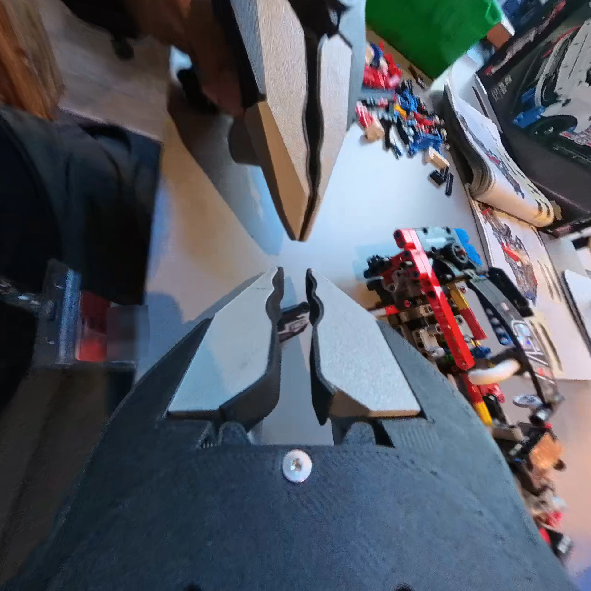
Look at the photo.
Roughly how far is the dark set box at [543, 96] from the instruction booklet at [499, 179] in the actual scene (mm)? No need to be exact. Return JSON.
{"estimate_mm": 360}
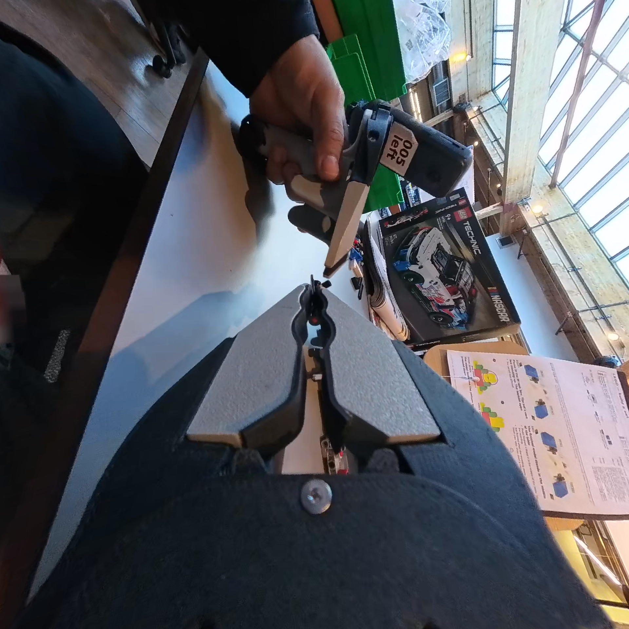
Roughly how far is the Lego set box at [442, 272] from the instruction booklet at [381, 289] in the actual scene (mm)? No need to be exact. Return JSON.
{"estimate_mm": 321}
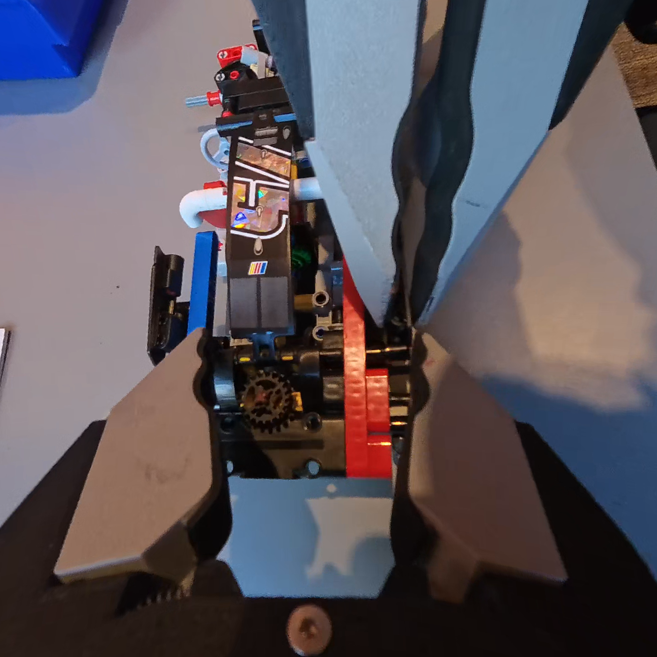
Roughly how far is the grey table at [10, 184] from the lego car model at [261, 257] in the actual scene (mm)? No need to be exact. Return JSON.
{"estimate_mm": 241}
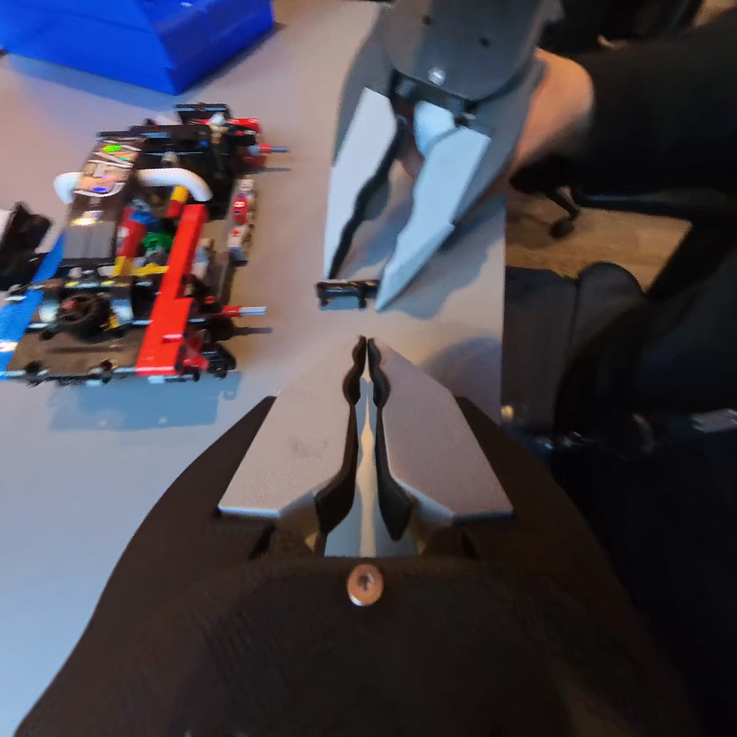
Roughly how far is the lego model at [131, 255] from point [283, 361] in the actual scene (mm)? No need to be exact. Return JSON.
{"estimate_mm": 96}
